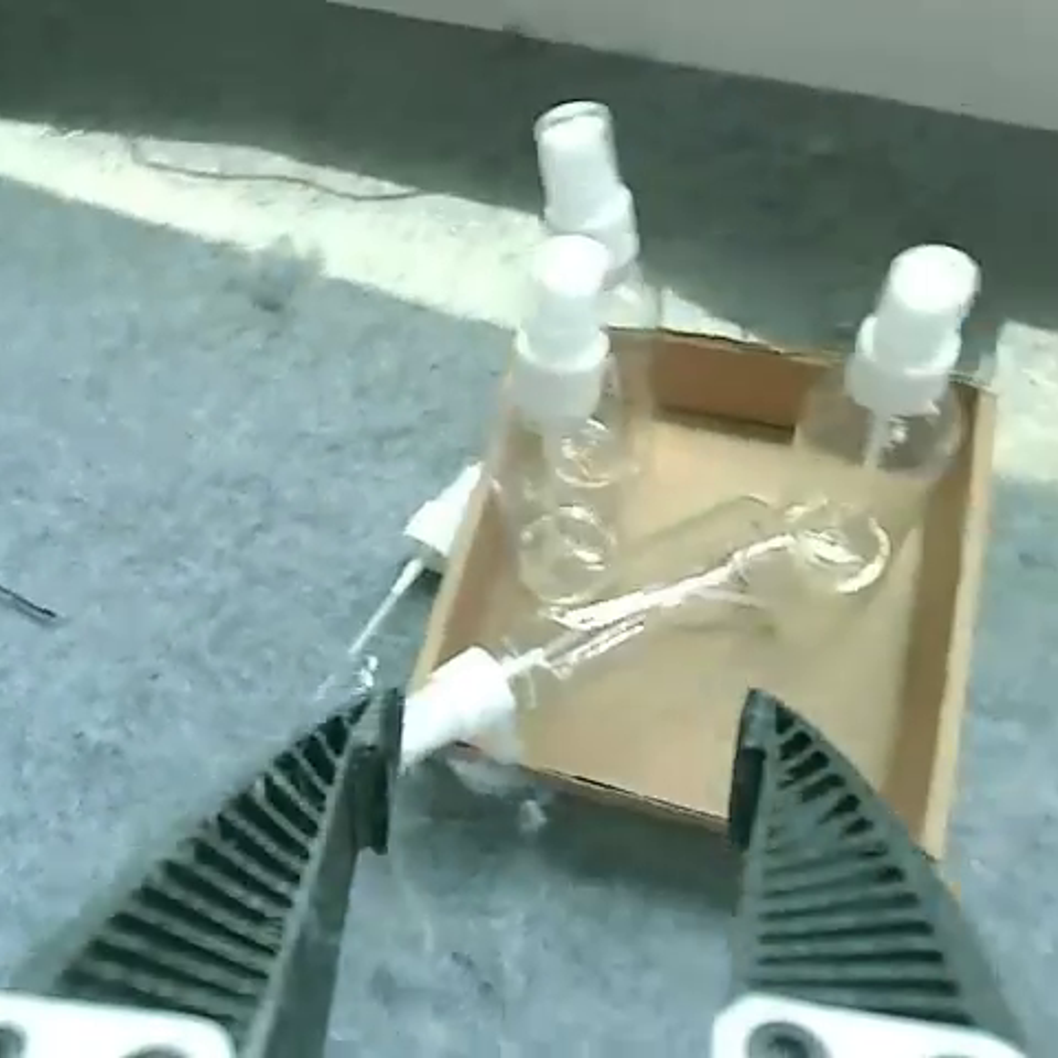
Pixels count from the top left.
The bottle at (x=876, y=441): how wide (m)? 0.040 metres
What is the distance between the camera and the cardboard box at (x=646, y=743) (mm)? 320 millimetres
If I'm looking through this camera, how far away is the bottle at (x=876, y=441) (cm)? 25.6 centimetres
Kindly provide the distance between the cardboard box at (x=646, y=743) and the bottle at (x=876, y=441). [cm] 12.2 centimetres
